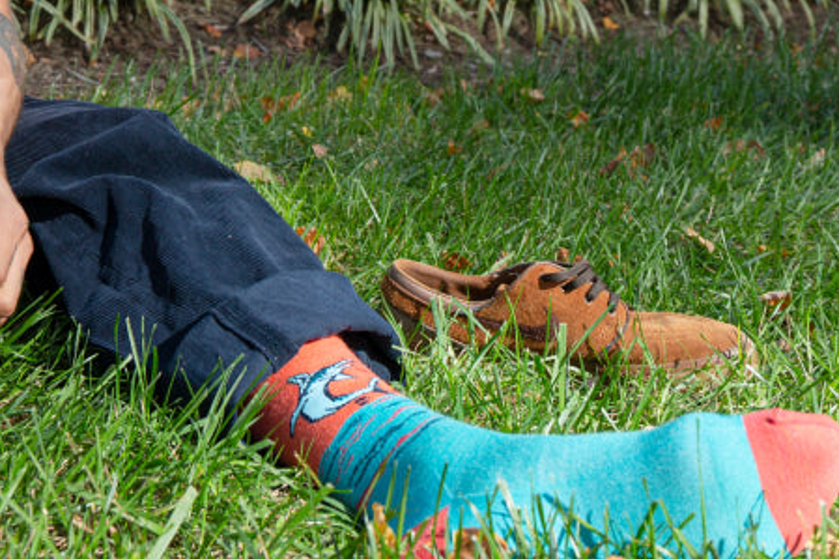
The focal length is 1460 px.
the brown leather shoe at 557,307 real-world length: 293mm.
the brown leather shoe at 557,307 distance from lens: 1118mm.
